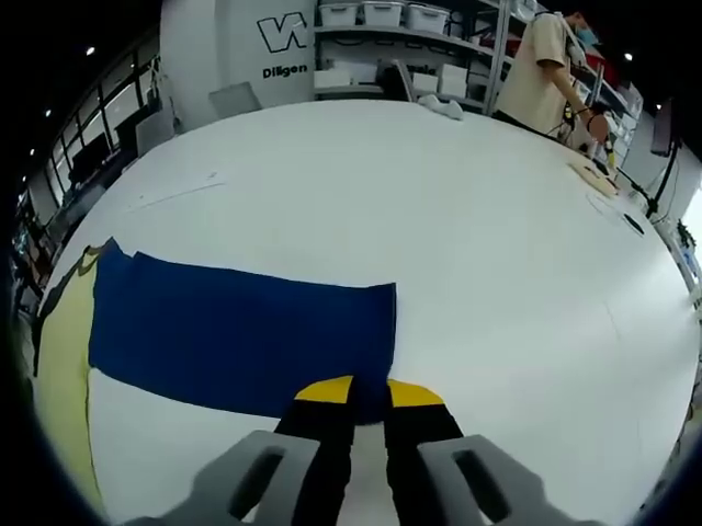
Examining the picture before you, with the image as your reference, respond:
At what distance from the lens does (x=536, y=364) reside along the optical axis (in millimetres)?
120

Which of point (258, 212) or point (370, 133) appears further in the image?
point (370, 133)

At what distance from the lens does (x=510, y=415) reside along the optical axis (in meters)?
0.101

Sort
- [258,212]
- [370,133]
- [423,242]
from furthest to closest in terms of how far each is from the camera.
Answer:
[370,133], [258,212], [423,242]

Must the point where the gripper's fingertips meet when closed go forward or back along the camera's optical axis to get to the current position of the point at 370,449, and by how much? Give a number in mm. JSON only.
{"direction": "back", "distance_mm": 32}

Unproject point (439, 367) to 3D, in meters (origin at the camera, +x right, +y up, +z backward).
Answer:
(0.044, -0.055, -0.125)

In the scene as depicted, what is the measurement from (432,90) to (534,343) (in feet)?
6.939

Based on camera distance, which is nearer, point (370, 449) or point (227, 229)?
point (370, 449)

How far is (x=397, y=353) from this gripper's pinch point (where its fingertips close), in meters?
0.012

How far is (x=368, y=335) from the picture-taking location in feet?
0.424

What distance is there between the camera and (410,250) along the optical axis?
18.3 cm

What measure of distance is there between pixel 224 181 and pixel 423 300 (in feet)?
0.994

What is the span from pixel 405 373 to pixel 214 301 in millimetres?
137

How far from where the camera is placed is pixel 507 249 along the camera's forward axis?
18.9 centimetres

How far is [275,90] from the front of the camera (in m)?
1.644

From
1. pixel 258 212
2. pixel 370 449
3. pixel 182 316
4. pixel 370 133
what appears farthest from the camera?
pixel 370 133

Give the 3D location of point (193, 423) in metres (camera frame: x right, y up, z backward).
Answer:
(-0.107, -0.093, -0.091)

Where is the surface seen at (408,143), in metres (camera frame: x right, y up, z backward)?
(0.076, 0.227, -0.346)

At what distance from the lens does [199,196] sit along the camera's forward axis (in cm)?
24.4

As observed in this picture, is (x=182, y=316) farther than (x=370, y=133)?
No

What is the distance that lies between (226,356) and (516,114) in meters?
1.198

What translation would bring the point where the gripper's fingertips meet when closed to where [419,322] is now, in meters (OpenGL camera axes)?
(0.024, 0.024, -0.016)

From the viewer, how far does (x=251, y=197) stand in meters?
0.232

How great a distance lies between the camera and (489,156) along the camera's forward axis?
1.141ft

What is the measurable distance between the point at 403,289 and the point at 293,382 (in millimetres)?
94

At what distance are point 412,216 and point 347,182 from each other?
9.0 cm

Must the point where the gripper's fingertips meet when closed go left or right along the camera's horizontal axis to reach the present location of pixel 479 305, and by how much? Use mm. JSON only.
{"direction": "right", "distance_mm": 72}
